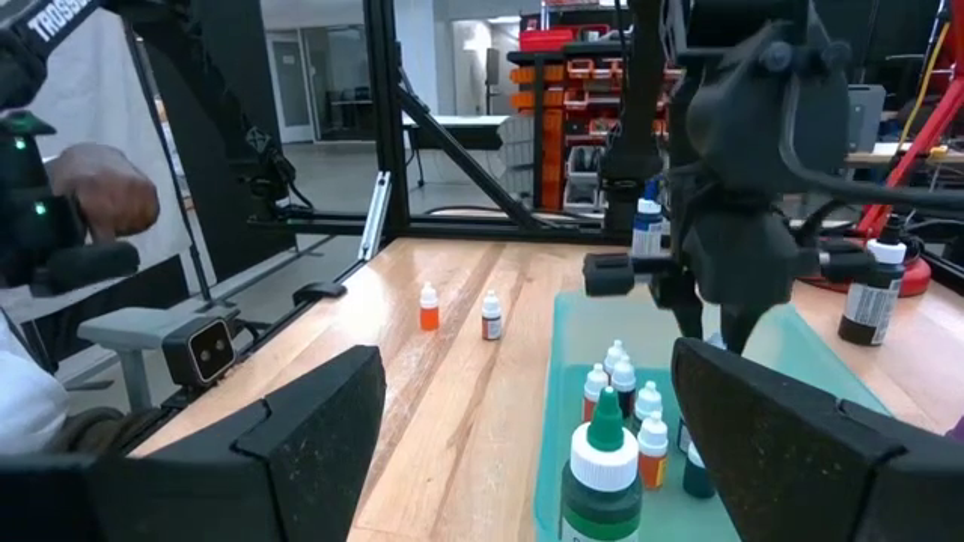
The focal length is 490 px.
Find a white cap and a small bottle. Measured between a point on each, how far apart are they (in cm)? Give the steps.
White cap: at (654, 431), depth: about 28.9 cm
Small bottle: at (490, 303), depth: about 47.9 cm
Offset in the image plane: about 11.4 cm
Depth offset = 47.9 - 28.9 = 19.0 cm
Straight-line distance = sqrt(offset in the image plane^2 + depth offset^2) = sqrt(11.4^2 + 19.0^2) = 22.2 cm
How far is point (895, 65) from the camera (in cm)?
316.7
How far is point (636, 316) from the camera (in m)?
0.41
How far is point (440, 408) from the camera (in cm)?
37.9
